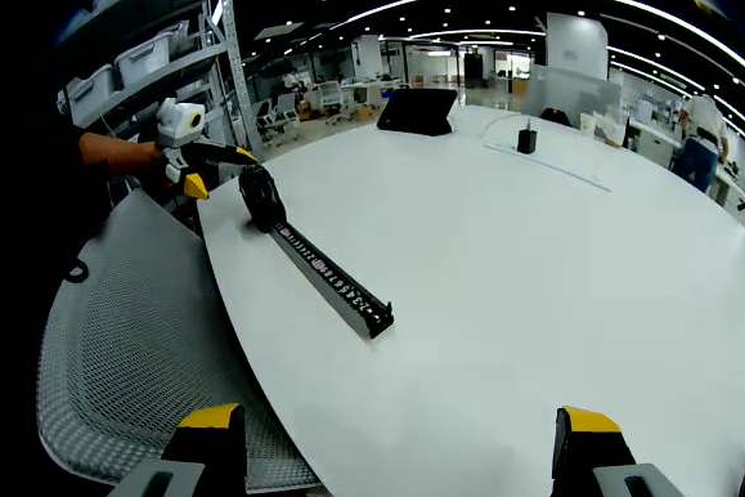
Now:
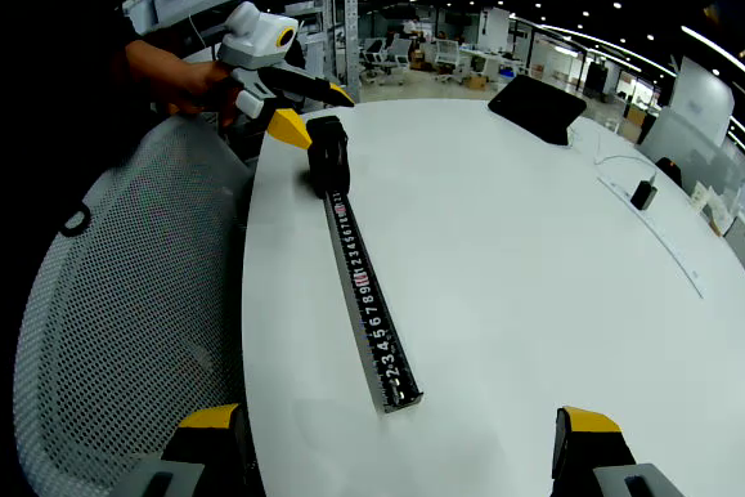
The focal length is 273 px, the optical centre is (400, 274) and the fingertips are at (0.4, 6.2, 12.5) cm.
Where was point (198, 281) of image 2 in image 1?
[186, 310]
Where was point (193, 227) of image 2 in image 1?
[169, 271]
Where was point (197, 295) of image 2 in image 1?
[188, 321]
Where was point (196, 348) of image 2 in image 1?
[200, 358]
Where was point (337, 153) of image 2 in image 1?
[270, 191]
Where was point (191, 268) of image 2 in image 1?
[177, 302]
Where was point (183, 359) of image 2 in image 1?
[192, 367]
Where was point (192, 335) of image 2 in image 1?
[194, 348]
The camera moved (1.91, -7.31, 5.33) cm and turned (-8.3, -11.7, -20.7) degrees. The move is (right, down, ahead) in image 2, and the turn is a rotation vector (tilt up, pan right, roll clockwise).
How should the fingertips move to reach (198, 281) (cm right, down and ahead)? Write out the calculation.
Same point in image 1: (186, 310)
Lens distortion: too large to triangulate
Depth ≈ 20.2 cm
Right of the camera ≈ -18.7 cm
Down from the camera ≈ 0.6 cm
Offset = (right, down, depth) - fingertips = (-18.7, 0.6, 20.2) - (0.4, 6.2, 12.5) = (-19.1, -5.6, 7.7) cm
Between the fingers? no
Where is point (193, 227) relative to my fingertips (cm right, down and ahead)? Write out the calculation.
Same point in image 1: (169, 271)
Lens distortion: too large to triangulate
Depth ≈ 21.9 cm
Right of the camera ≈ -21.4 cm
Down from the camera ≈ -4.9 cm
Offset = (right, down, depth) - fingertips = (-21.4, -4.9, 21.9) - (0.4, 6.2, 12.5) = (-21.8, -11.1, 9.4) cm
Between the fingers? no
